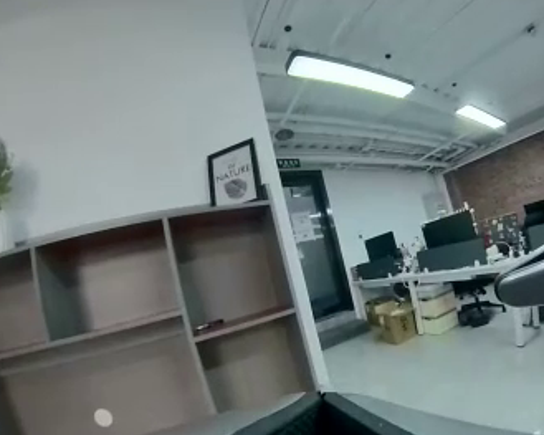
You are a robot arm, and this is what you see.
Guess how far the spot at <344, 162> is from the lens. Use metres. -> 4.157m
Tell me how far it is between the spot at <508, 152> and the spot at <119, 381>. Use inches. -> 241.8in
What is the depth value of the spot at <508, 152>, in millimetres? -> 3640mm
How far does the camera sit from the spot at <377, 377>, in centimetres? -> 181.6cm
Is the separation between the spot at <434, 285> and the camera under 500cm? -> yes
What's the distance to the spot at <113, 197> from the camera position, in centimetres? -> 67.3cm
